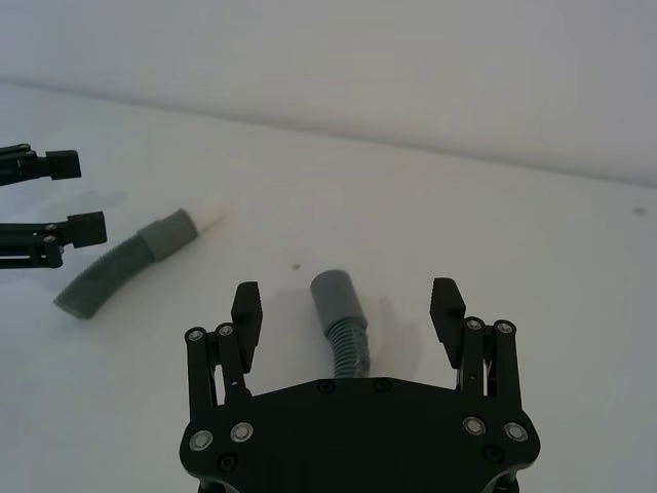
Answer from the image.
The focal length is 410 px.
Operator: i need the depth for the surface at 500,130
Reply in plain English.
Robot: It's roughly 356 mm from the lens.
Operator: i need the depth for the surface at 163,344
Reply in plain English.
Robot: It's roughly 249 mm from the lens.
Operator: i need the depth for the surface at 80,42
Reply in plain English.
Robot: It's roughly 447 mm from the lens.
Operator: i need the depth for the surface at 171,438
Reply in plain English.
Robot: It's roughly 213 mm from the lens.
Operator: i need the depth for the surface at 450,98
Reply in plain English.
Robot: It's roughly 351 mm from the lens.
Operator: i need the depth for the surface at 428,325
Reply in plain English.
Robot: It's roughly 250 mm from the lens.
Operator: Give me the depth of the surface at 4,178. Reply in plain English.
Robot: It's roughly 235 mm from the lens.
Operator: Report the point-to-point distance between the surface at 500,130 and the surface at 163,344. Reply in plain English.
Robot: The distance is about 321 mm.
